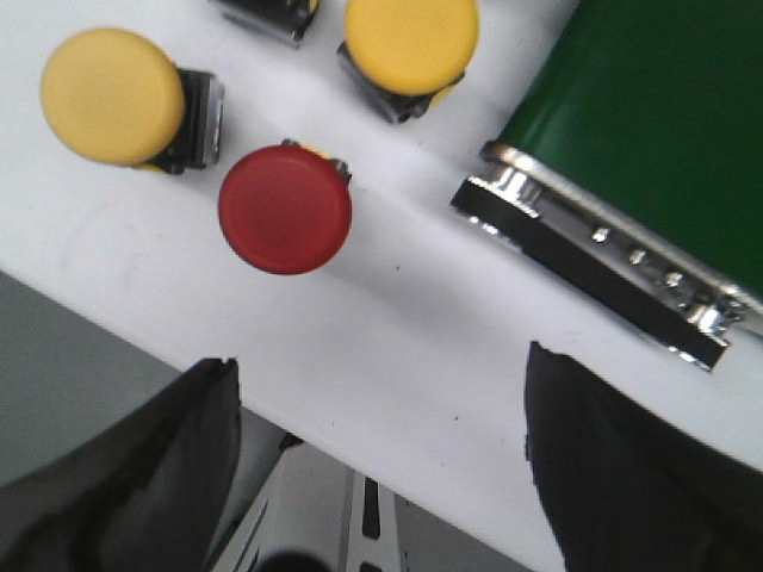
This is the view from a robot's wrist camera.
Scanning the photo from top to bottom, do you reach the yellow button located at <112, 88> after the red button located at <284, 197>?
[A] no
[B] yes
[A]
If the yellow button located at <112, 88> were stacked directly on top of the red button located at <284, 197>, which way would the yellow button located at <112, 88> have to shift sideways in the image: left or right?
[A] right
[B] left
[A]
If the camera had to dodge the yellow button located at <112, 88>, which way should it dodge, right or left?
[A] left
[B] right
[B]
